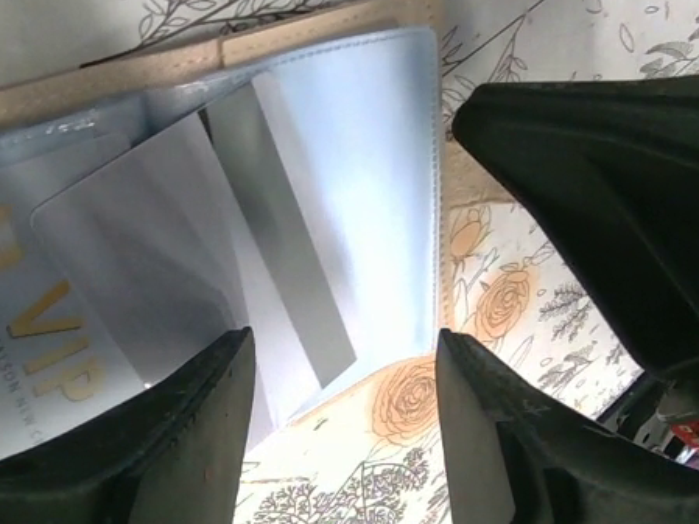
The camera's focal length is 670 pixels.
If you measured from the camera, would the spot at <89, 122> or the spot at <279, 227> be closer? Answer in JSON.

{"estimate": "spot at <89, 122>"}

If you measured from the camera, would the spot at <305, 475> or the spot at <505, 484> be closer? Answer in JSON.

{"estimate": "spot at <505, 484>"}

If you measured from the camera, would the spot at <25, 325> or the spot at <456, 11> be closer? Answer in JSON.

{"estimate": "spot at <25, 325>"}

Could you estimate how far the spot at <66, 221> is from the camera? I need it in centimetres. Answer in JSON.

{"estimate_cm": 12.4}

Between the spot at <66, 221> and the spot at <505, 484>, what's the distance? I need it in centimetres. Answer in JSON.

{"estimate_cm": 9.0}

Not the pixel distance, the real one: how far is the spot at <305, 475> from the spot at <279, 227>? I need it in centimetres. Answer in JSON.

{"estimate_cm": 8.7}

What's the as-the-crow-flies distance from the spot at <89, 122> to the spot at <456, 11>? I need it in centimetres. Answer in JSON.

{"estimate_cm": 9.4}

